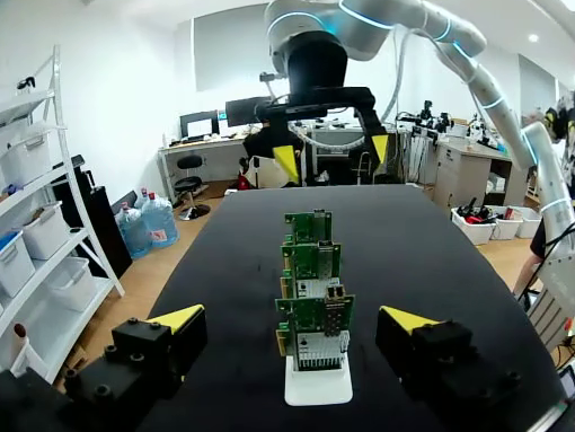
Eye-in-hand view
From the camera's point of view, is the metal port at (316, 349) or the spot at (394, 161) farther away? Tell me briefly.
My answer is the spot at (394, 161).
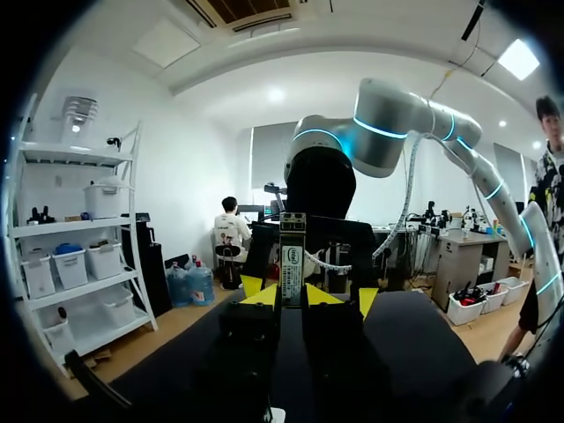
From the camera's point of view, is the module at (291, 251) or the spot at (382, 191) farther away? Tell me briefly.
My answer is the spot at (382, 191).
